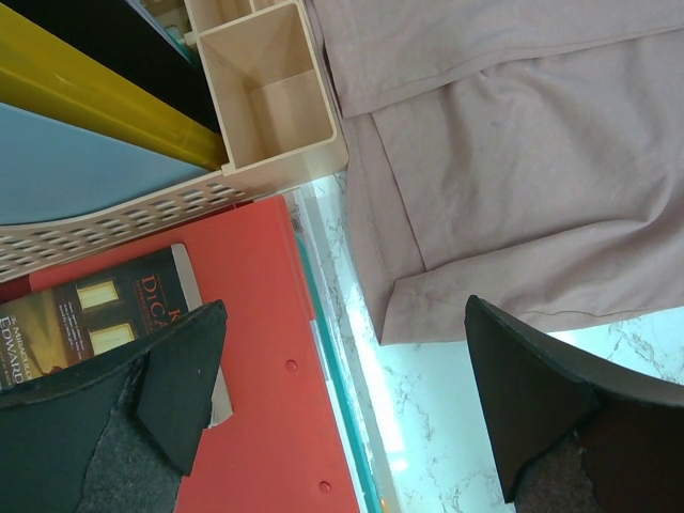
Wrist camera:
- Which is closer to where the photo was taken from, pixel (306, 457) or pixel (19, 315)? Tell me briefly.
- Comparing how far pixel (306, 457) and pixel (19, 315) are from the camera, the nearer is pixel (306, 457).
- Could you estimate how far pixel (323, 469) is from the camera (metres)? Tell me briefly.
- Relative to the camera, pixel (323, 469) sits at a depth of 0.285 m.
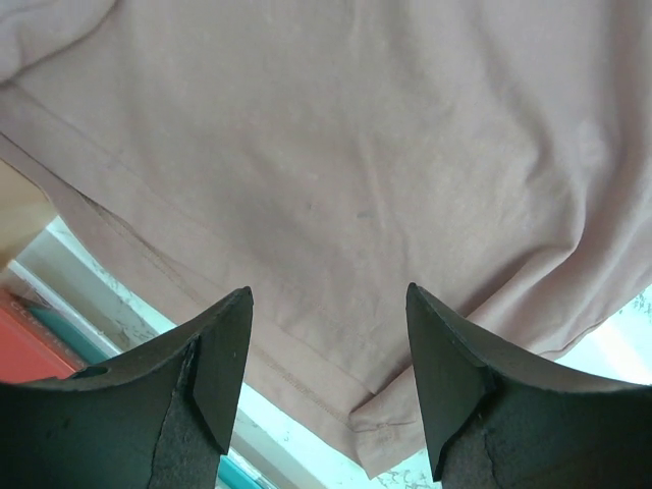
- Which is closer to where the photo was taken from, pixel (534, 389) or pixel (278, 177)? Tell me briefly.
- Comparing how far pixel (534, 389) and pixel (278, 177) are from the camera, the nearer is pixel (534, 389).
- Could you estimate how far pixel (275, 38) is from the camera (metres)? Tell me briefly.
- Relative to the camera, pixel (275, 38) sits at a depth of 0.211 m.
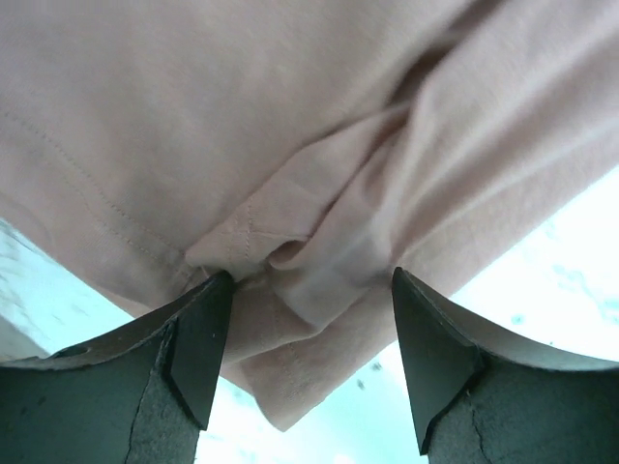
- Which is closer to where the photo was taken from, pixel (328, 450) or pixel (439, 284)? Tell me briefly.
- Comparing how far pixel (328, 450) and pixel (439, 284) are from the camera, the nearer is pixel (439, 284).
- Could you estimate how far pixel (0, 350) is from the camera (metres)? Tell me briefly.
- Relative to the camera, pixel (0, 350) sits at a depth of 0.156 m.
